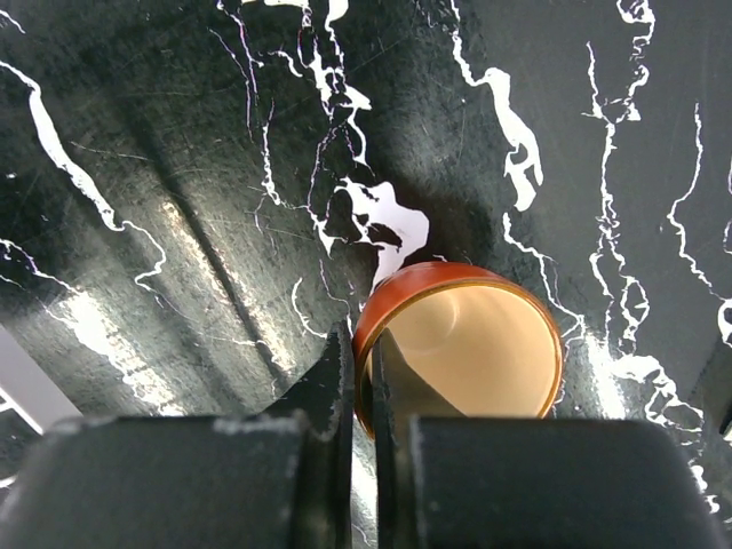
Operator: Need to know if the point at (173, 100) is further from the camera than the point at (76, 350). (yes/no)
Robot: No.
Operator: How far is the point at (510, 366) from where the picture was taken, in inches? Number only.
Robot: 6.2
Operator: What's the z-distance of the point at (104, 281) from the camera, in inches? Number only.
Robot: 6.6
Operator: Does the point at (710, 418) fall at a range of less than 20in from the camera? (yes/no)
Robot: Yes.
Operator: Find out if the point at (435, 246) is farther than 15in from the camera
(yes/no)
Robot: No.
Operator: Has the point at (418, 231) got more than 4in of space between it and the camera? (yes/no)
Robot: Yes.
